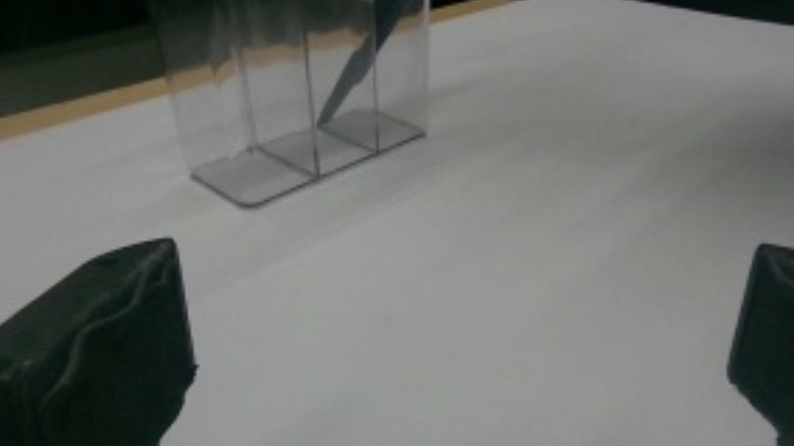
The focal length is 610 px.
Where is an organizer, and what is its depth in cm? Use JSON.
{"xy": [293, 77], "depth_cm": 27.6}
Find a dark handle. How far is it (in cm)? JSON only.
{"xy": [366, 65], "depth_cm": 30.3}
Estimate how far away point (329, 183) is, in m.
0.32
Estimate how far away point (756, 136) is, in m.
0.37
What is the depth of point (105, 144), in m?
0.36
